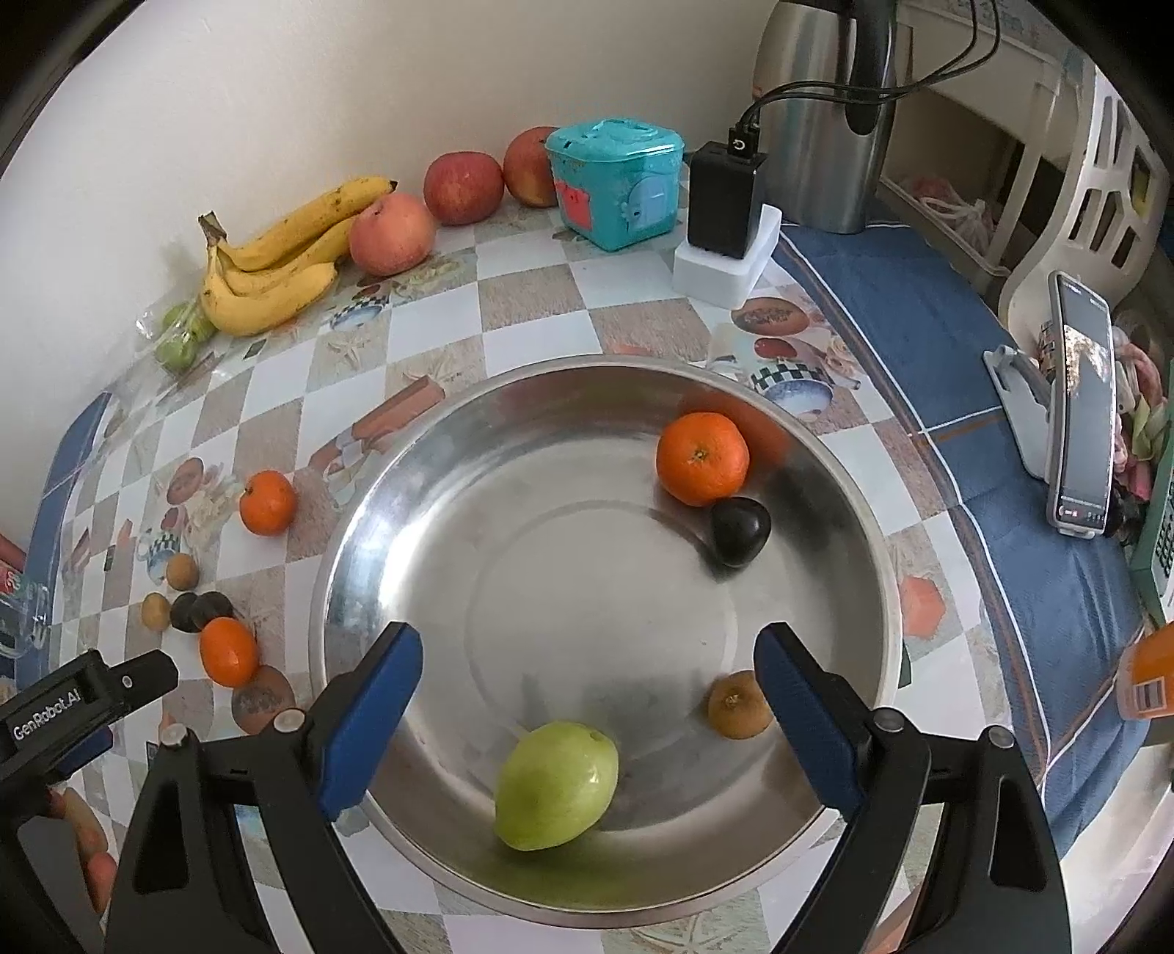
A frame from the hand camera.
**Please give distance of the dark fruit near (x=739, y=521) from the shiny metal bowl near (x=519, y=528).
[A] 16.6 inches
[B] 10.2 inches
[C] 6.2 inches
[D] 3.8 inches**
D

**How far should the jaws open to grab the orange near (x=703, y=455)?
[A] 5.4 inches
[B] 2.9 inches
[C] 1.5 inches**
C

